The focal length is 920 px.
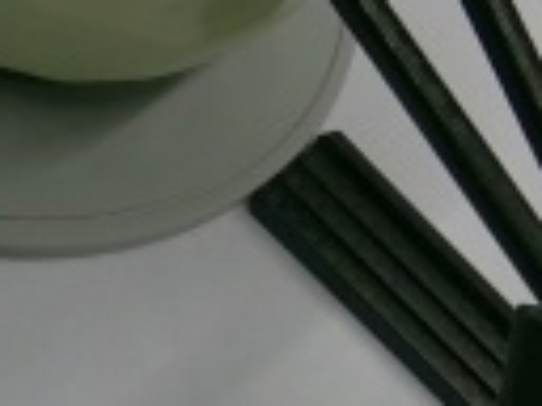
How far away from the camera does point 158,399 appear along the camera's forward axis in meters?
0.156

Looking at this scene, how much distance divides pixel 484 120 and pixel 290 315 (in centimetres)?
7.3

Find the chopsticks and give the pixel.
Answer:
[408,52]

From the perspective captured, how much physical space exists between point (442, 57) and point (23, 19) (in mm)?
118

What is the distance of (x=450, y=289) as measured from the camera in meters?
0.189

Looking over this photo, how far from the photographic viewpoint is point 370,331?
18.1 centimetres

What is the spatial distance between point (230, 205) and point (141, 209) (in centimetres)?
1.8

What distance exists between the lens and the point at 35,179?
162 millimetres

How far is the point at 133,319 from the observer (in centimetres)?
16.1

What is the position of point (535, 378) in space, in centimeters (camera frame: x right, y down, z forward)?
(2.4, 1.7, 9.6)

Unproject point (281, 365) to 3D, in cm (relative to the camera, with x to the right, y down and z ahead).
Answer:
(0.1, 2.9, 16.9)

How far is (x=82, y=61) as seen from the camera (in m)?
0.148

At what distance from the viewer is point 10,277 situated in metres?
0.155

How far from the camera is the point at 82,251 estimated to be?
16.2 centimetres

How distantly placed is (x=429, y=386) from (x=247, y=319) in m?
0.036
